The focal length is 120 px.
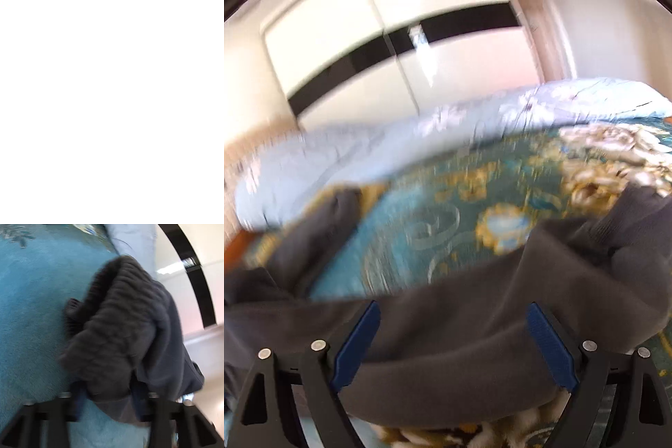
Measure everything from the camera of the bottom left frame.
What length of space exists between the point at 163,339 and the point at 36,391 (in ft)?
0.40

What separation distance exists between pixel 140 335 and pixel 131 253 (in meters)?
0.60

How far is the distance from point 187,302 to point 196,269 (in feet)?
1.69

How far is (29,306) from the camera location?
113 millimetres

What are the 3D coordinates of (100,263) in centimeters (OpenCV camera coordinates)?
(-3.5, -22.8, 33.3)

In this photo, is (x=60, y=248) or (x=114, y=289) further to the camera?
(x=60, y=248)

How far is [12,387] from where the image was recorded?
73mm

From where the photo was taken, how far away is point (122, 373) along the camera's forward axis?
8.9 cm

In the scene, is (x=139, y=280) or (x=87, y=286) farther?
(x=87, y=286)

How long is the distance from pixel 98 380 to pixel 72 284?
0.558 feet

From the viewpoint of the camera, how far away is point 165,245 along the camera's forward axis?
44.55 inches

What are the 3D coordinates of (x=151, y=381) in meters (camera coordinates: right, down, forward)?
(0.038, 0.043, 0.106)

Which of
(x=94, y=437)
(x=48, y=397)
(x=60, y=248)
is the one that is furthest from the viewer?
(x=60, y=248)

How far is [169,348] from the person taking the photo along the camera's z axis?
10.0 cm

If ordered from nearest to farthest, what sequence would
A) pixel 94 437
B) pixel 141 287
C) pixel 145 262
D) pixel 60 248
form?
pixel 141 287, pixel 94 437, pixel 60 248, pixel 145 262

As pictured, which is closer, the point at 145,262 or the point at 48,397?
the point at 48,397

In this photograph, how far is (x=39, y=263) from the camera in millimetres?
137

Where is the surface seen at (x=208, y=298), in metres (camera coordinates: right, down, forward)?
(1.405, -0.556, 1.309)

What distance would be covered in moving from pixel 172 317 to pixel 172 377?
59 mm

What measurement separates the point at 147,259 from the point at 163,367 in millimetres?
746

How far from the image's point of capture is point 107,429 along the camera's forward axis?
14.4cm

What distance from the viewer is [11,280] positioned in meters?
0.09

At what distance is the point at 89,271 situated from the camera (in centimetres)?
25.7
